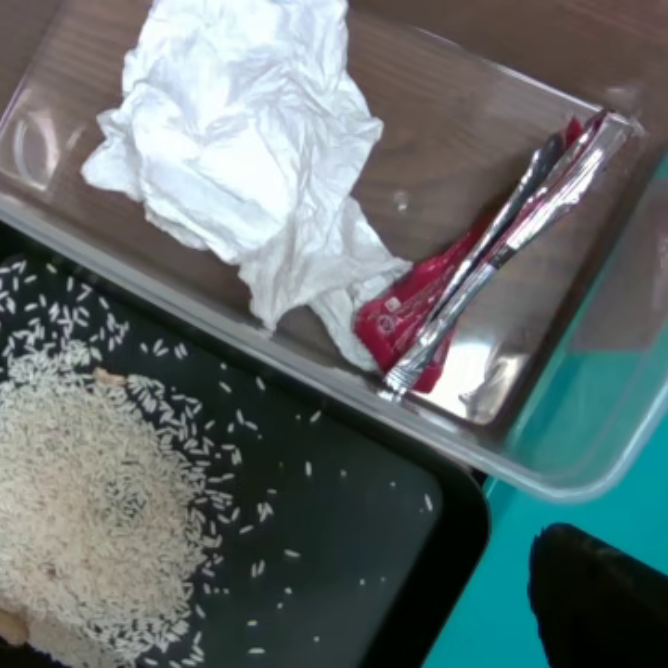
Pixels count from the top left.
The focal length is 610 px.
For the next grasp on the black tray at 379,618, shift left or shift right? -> right
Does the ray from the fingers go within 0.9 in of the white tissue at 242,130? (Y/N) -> N
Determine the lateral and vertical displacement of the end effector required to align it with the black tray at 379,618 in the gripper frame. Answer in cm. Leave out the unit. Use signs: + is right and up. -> [6.1, -16.6]
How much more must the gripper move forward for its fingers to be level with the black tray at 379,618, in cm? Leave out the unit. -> 12.0
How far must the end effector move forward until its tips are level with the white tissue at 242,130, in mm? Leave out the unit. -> 210
